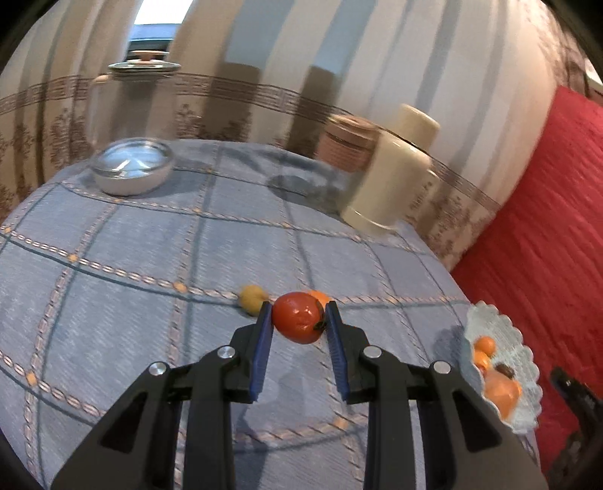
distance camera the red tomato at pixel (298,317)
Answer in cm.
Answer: about 11.3 cm
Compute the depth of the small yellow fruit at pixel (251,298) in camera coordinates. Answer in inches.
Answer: about 7.7 in
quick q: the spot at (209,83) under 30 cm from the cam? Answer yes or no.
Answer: no
